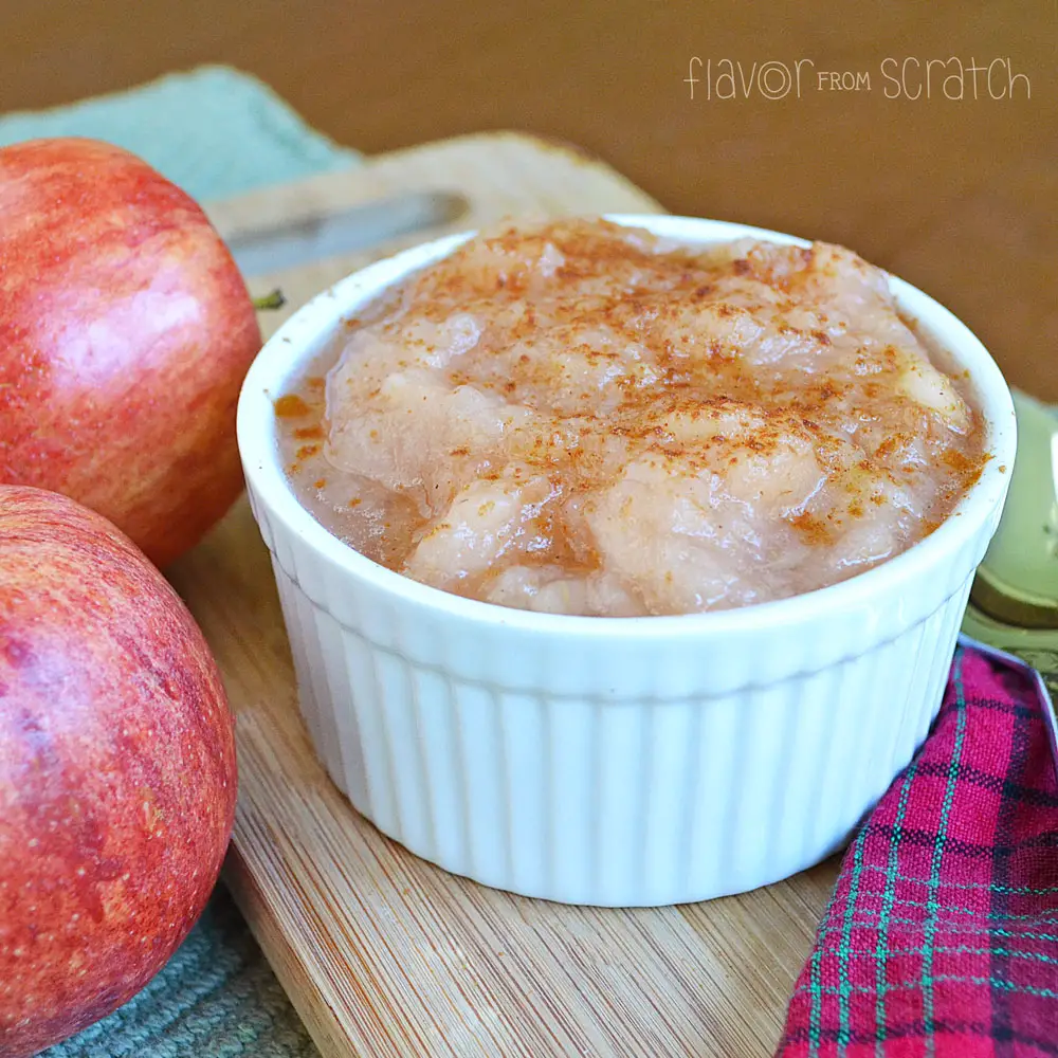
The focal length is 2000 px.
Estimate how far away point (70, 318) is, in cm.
26.3
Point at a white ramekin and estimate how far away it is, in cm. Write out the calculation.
Position in the image: (614, 692)
Edges: (296, 655), (936, 703)
Span in the image = sqrt((936 - 296)^2 + (703 - 655)^2) = 642 px
True span ≈ 7.7 cm
Distance from the camera = focal length * true span / span in the image = 2000 * 7.7 / 642 = 24.0 cm
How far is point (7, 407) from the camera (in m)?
0.26
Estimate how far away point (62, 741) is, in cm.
21.7
